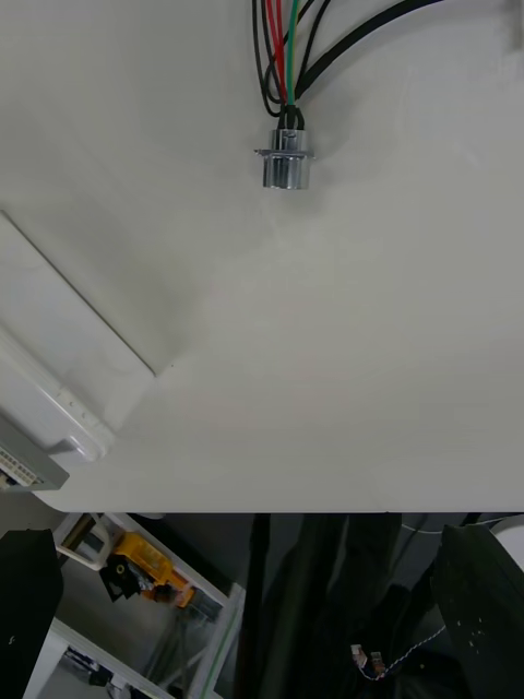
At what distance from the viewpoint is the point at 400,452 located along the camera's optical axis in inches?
14.44

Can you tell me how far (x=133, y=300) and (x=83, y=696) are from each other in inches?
118.39

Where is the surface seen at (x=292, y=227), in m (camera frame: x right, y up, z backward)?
(0.021, 0.077, -0.273)

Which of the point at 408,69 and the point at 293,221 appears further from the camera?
the point at 293,221

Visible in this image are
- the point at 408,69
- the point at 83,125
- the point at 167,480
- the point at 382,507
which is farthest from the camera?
the point at 167,480

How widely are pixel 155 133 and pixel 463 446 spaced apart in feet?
1.039

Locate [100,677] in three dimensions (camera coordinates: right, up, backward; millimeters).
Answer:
(-908, -1909, -2446)

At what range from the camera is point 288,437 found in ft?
1.349

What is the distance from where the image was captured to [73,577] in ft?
8.287

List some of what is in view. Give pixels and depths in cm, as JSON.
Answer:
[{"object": "socket", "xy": [287, 163], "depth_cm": 22.7}]

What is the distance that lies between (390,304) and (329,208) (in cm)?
7.5

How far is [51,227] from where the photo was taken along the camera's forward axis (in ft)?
1.166

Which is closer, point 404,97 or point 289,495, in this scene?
point 404,97

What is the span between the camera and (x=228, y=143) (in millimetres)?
254

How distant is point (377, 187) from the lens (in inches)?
9.35

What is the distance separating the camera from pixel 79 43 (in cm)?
25.1

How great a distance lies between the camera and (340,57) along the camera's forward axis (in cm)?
20.6
